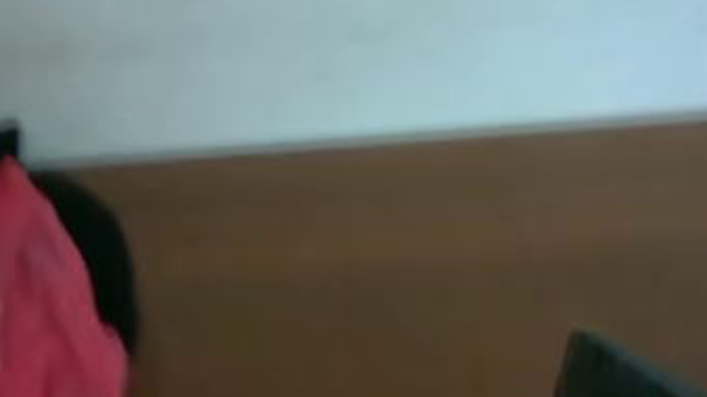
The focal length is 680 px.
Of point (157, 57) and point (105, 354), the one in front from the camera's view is point (105, 354).
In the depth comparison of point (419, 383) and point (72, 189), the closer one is point (419, 383).
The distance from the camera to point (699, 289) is 559 mm.
